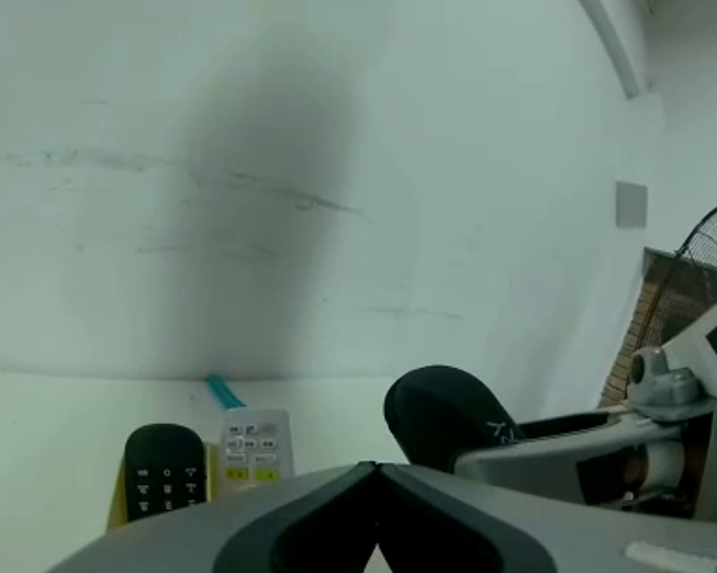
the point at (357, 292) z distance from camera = 467 mm.
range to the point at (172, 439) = 127 mm.
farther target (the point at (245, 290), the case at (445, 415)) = The point at (245, 290).
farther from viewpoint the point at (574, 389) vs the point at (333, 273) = The point at (574, 389).
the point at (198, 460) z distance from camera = 127 mm.
